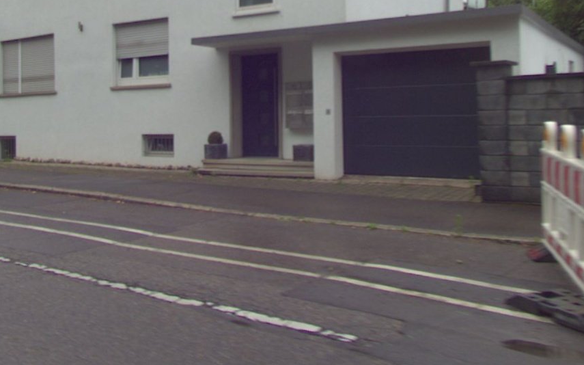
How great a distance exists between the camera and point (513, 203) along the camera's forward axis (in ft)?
31.5

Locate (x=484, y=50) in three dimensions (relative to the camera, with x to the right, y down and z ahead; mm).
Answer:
(3089, -2092, 11315)

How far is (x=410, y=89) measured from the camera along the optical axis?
1199 cm

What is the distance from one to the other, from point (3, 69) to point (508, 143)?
14.3m

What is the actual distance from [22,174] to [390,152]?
7.77 metres

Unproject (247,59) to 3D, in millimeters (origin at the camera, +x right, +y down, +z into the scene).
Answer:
(-943, -2538, 14426)

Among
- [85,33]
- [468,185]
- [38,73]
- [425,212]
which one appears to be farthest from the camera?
[38,73]

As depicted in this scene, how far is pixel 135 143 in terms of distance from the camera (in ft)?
51.8

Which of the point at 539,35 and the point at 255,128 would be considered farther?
the point at 255,128

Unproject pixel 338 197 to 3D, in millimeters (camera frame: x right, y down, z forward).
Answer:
(672, 215, 10527)

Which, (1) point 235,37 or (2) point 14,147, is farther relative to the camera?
(2) point 14,147

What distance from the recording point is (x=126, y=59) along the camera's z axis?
16.1 m

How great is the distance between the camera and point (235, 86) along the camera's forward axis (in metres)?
14.4

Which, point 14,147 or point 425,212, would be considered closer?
point 425,212

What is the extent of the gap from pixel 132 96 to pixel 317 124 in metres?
5.39

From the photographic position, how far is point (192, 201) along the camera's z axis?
10.6 metres

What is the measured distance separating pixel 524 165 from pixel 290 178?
15.0ft

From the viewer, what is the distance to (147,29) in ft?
51.0

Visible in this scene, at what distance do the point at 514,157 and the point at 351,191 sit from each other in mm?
2578

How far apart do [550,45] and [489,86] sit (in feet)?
6.69

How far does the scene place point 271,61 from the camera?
14.1 metres

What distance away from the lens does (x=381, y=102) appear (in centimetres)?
1226

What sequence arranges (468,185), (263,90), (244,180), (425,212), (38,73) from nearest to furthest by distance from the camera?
(425,212), (468,185), (244,180), (263,90), (38,73)
